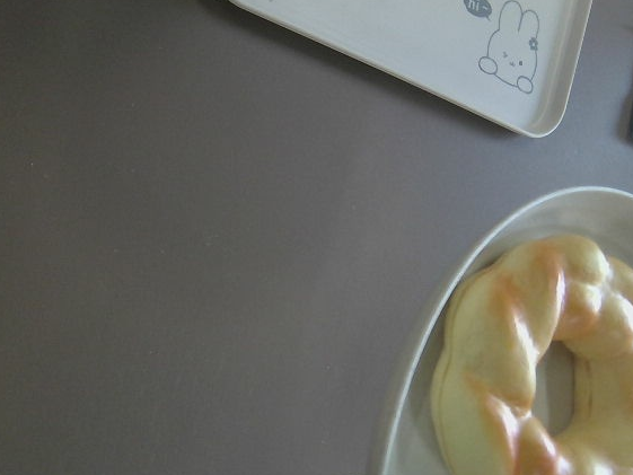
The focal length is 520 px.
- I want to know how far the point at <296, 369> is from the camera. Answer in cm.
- 35.3 cm
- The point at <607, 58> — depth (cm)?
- 45.6 cm
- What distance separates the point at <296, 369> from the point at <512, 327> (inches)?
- 8.5 in
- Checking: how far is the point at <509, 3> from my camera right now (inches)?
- 15.7 in
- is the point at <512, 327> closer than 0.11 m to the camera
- no
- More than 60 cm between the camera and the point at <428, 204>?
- no
